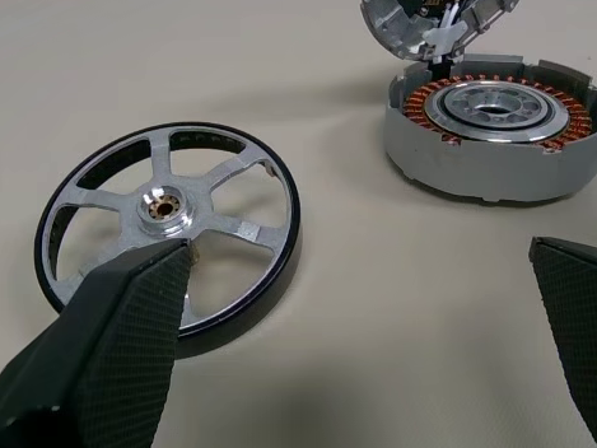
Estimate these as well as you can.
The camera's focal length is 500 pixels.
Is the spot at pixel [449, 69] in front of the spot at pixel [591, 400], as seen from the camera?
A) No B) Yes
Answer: A)
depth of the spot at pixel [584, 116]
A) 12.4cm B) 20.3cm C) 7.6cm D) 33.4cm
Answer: B)
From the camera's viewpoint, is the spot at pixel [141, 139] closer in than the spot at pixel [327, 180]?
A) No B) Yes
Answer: B)
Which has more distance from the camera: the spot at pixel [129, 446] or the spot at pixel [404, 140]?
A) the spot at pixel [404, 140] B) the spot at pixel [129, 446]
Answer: A)
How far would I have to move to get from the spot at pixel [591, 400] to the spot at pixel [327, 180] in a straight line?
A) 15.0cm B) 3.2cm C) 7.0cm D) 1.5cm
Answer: A)
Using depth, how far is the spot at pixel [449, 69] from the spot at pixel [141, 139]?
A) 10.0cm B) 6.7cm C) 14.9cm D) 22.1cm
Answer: C)
